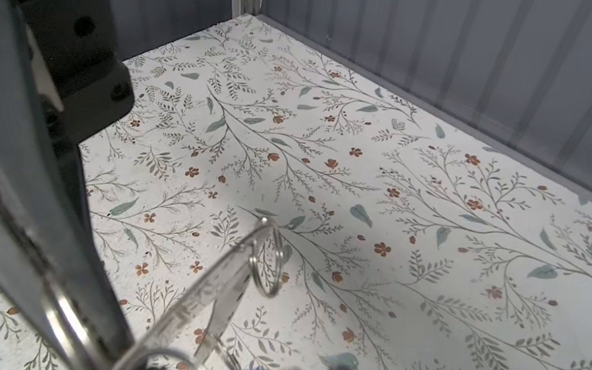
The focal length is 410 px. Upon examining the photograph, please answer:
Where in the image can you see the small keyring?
[174, 354]

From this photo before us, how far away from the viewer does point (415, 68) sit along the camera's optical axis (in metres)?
0.657

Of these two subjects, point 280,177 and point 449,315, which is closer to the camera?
point 449,315

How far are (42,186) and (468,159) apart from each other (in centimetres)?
55.5

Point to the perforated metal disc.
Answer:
(189, 305)

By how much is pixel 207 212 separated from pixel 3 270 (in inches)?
15.79

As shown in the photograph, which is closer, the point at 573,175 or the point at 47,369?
the point at 47,369

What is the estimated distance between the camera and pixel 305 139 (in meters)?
0.557

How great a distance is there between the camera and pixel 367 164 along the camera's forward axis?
21.08 inches

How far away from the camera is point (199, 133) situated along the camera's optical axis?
1.799ft

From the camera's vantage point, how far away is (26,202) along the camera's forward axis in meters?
0.067

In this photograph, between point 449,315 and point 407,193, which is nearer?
point 449,315

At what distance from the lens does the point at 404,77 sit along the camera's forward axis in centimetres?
67.7

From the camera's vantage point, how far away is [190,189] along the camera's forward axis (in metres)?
0.480

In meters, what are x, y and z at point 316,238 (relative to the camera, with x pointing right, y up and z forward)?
(0.018, -0.052, 0.451)

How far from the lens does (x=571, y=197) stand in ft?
1.723

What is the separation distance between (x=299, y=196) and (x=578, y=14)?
35.9 cm

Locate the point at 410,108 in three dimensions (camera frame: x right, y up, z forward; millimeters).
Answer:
(163, 107, 622)
